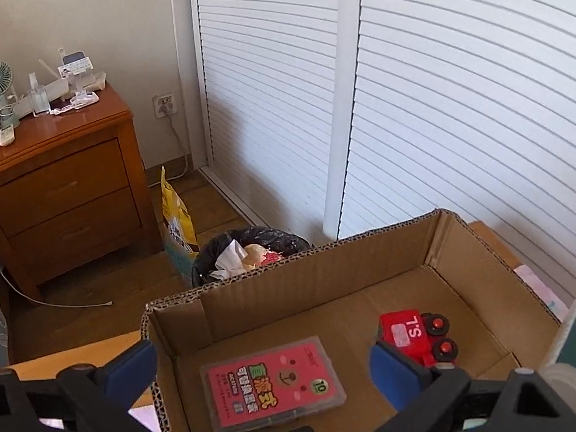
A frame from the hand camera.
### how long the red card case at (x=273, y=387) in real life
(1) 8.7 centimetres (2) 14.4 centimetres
(1)

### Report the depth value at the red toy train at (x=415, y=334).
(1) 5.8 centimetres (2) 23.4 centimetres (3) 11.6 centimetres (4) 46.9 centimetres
(2)

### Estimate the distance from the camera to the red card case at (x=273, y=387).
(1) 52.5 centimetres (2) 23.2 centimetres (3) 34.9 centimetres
(2)

